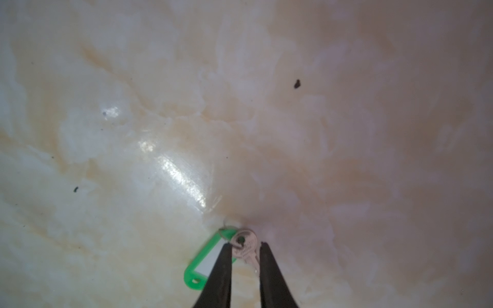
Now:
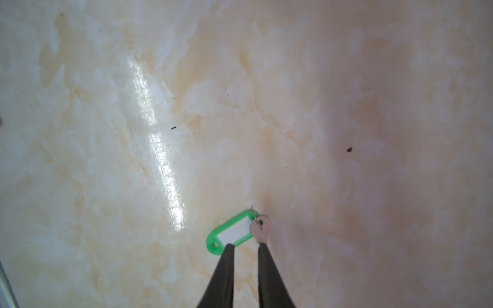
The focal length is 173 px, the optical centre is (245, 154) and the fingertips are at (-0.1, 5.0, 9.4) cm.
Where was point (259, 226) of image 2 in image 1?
[240, 244]
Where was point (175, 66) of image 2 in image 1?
[26, 119]
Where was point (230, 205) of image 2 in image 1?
[191, 235]
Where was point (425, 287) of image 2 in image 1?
out of view
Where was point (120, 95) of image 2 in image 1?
[2, 187]
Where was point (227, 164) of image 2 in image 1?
[158, 194]
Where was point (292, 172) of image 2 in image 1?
[239, 158]
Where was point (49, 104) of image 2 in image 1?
out of view
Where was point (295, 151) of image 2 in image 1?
[227, 131]
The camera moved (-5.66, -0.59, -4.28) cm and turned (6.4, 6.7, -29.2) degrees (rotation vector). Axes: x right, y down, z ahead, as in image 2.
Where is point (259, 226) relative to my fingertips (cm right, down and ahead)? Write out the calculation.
Match in image 1: (240, 244)
Lens distortion: small
Without the rotation = (240, 244) rotated by (-6.4, -6.7, 29.2) degrees = (167, 251)
Disparity in x = 167 - 259 = -92 px
Pixels from centre = 167 - 245 = -78 px
Depth = (focal length * move right - pixels from centre * move ahead) / disparity = (173 * (-5.66) - (-78) * (-4.28)) / (-92) = (-979.18 - 333.84) / (-92) = -1313.02 / (-92) = 14.3 cm
Right of the camera ~ 1.2 cm
Down from the camera ~ 5.5 cm
From the fingertips = (right, down, depth) - fingertips = (1.2, 5.5, 14.3) - (-0.1, 5.0, 9.4) = (1.3, 0.5, 4.9) cm
Between the fingers? no
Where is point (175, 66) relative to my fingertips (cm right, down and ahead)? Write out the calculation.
Match in image 1: (26, 119)
Lens distortion: small
Without the rotation = (26, 119) rotated by (-6.4, -6.7, 29.2) degrees = (28, 17)
Disparity in x = 28 - 175 = -147 px
Pixels from centre = 28 - 245 = -217 px
Depth = (focal length * move right - pixels from centre * move ahead) / disparity = (173 * (-5.66) - (-217) * (-4.28)) / (-147) = (-979.18 - 928.76) / (-147) = -1907.94 / (-147) = 13.0 cm
Right of the camera ~ -5.3 cm
Down from the camera ~ -6.3 cm
From the fingertips = (right, down, depth) - fingertips = (-5.3, -6.3, 13.0) - (-0.1, 5.0, 9.4) = (-5.2, -11.3, 3.6) cm
Between the fingers? no
